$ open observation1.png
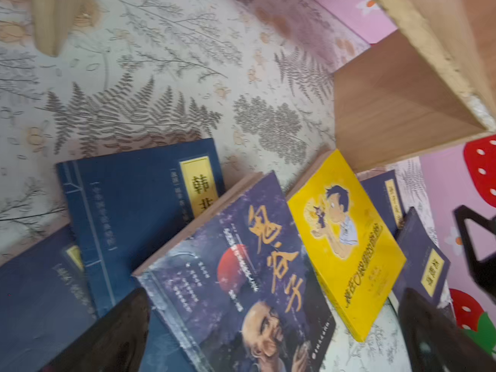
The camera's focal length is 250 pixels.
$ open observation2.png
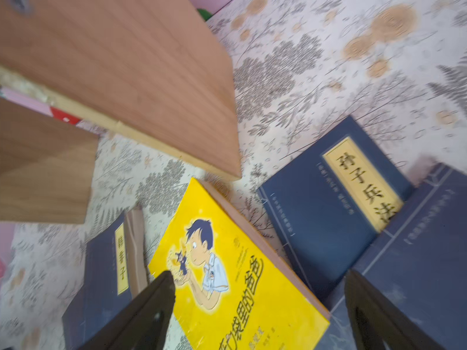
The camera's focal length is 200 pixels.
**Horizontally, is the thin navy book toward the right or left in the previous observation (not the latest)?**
left

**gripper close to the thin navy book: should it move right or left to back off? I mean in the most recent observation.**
left

